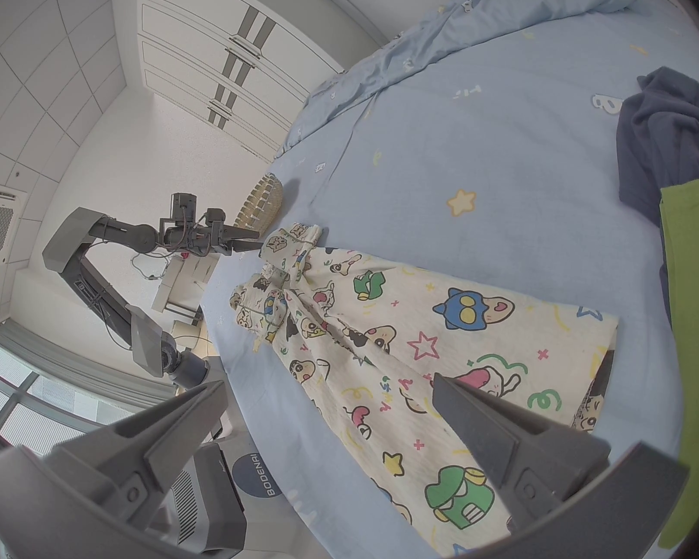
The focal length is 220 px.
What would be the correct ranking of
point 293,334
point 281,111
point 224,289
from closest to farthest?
point 293,334
point 224,289
point 281,111

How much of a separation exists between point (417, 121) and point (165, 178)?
339.3 cm

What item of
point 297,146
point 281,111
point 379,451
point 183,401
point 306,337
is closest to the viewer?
point 183,401

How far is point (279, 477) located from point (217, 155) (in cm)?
359.2

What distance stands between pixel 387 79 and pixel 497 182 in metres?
0.531

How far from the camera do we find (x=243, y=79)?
1137 mm

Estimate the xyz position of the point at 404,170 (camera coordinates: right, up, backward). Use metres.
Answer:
(0.087, 0.166, -0.323)

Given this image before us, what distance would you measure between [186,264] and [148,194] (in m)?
1.123

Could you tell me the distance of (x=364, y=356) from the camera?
0.230 meters

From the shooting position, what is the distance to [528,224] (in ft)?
0.563

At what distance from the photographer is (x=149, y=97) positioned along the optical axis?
5.796ft

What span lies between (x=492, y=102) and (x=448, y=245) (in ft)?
0.786

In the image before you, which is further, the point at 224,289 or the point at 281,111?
the point at 281,111

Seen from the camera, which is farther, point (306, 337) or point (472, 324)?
point (306, 337)

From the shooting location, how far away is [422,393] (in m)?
0.157

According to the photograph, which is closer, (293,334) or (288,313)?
(293,334)

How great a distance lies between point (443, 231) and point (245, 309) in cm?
38.7

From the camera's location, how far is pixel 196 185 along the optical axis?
2.549 m

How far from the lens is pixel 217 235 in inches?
14.59

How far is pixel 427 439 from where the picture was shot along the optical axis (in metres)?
0.147

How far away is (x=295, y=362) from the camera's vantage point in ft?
0.948

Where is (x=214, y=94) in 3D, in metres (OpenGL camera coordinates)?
(-1.093, 1.559, -1.322)

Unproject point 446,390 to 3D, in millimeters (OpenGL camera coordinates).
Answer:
(40, -45, -83)
